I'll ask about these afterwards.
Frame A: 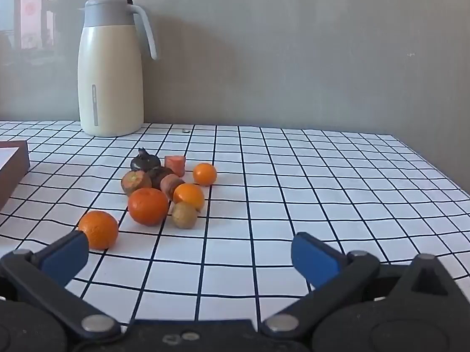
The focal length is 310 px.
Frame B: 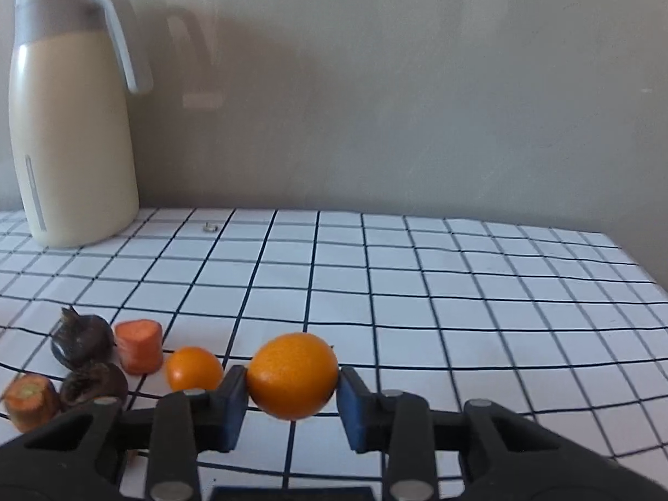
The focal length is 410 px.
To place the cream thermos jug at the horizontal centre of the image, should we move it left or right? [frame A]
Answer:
right
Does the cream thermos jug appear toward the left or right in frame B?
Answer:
left
